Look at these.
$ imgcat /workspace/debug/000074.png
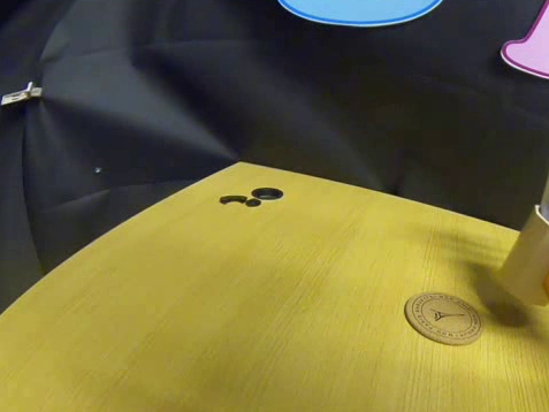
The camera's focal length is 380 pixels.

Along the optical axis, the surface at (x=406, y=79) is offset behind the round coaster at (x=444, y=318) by twenty centimetres.
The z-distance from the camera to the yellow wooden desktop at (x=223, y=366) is twenty-six centimetres.
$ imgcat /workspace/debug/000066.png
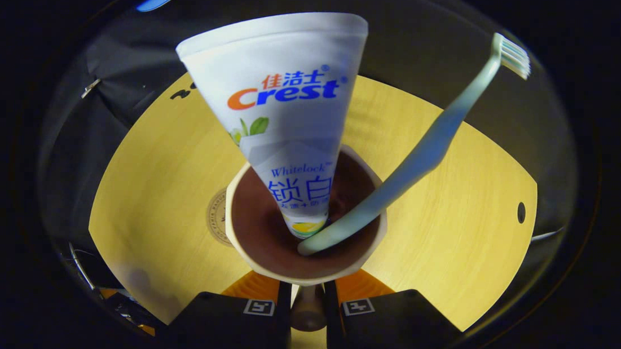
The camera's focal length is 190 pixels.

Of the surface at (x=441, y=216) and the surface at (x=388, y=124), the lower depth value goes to the surface at (x=441, y=216).
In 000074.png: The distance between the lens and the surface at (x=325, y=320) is thirty-two centimetres.
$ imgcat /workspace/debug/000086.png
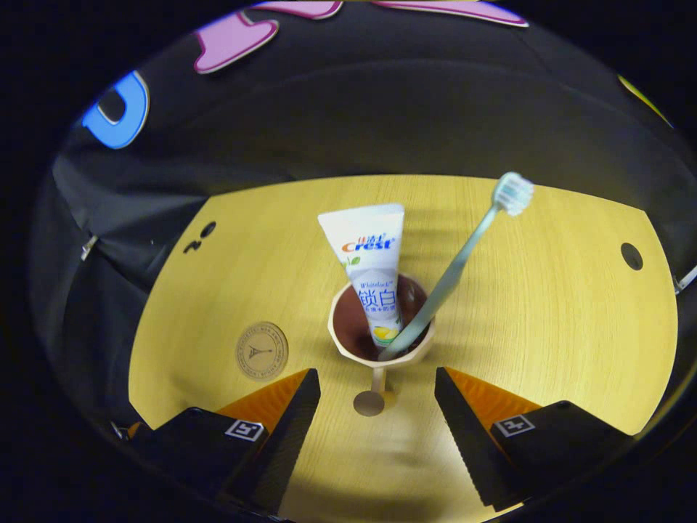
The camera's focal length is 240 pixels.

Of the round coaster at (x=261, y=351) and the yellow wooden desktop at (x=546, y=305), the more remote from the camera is the round coaster.
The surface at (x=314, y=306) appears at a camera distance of twenty-nine centimetres.
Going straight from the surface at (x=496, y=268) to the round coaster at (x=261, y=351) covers thirty-two centimetres.
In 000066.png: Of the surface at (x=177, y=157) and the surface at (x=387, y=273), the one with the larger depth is the surface at (x=177, y=157).
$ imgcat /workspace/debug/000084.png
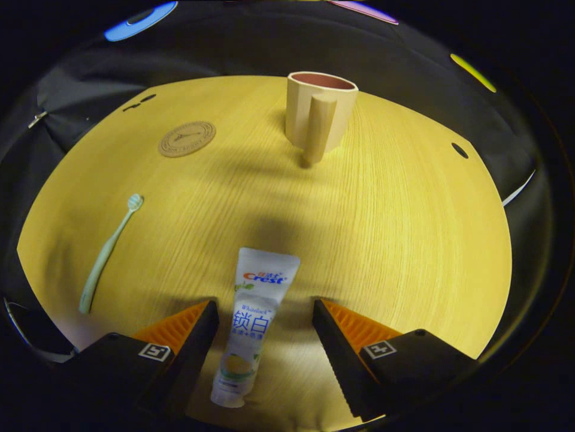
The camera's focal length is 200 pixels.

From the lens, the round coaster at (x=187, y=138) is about twenty-four centimetres away.
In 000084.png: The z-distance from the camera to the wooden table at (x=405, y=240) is eighteen centimetres.
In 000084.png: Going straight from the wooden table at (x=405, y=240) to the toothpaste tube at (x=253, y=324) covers eighteen centimetres.
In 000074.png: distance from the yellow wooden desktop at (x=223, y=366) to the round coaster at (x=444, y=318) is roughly twenty-two centimetres
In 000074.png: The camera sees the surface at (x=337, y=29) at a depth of fifty-two centimetres.
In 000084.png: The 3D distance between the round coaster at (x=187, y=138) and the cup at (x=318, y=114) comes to twenty-one centimetres.
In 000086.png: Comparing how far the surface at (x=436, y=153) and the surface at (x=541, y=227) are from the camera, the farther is the surface at (x=436, y=153).
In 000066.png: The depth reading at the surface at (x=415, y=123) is twenty-six centimetres.
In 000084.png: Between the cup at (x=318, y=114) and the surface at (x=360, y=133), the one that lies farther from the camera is the surface at (x=360, y=133).
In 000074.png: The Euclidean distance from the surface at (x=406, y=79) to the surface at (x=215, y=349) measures forty-nine centimetres.
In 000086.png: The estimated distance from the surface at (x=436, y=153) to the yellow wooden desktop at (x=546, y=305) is twenty-eight centimetres.
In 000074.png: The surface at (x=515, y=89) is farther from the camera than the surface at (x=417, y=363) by nineteen centimetres.
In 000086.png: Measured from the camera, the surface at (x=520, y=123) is eighteen centimetres away.
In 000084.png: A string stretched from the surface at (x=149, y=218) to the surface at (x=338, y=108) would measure twenty-five centimetres.
